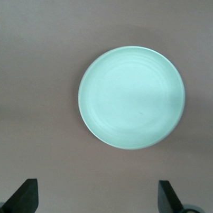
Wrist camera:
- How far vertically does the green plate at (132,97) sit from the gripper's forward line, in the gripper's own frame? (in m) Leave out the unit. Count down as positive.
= -0.055
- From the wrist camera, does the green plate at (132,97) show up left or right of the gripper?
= right
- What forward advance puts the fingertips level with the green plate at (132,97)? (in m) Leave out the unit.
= 0.299
